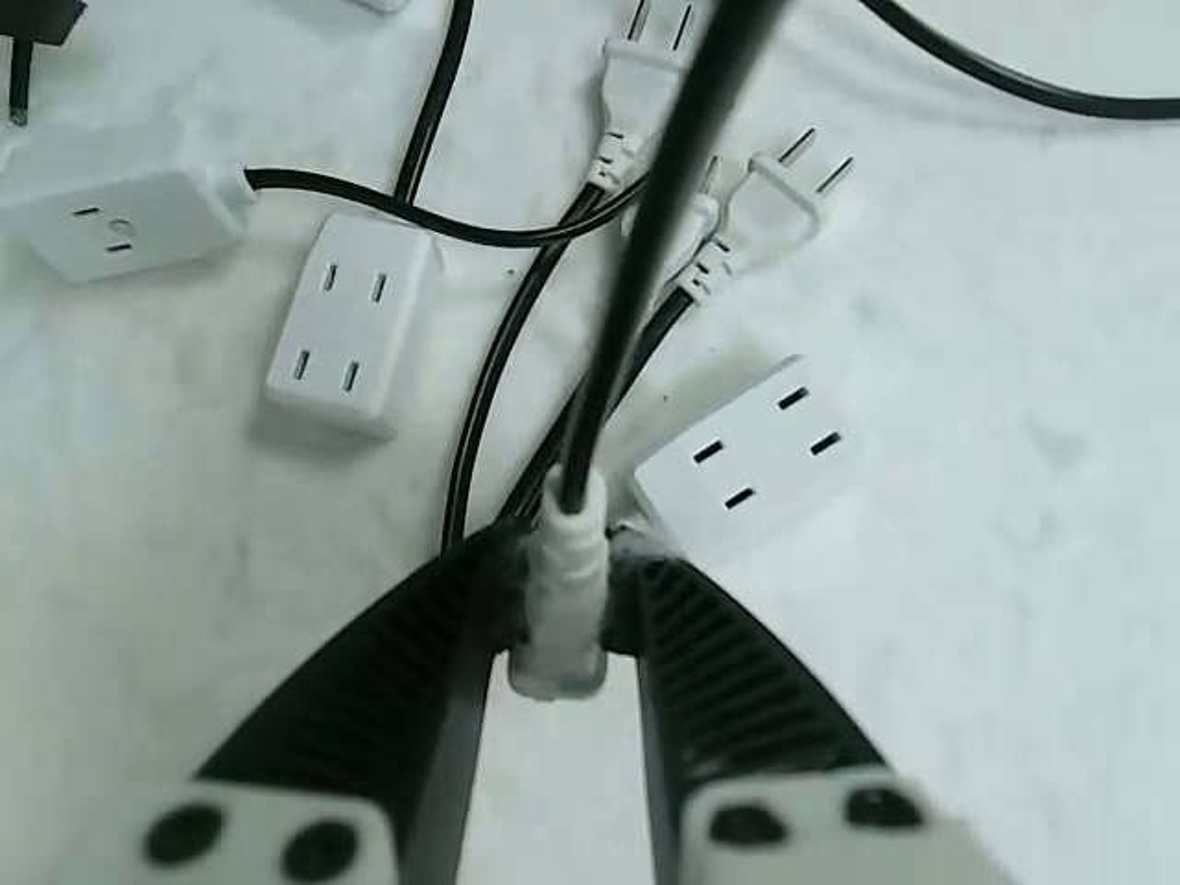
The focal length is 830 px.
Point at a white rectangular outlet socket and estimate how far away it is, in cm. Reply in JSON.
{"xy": [777, 450], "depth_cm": 17.7}
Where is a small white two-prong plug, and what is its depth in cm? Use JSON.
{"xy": [777, 211], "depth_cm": 20.5}
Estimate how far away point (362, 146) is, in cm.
22.6
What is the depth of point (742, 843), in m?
0.073
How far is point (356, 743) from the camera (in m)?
0.087
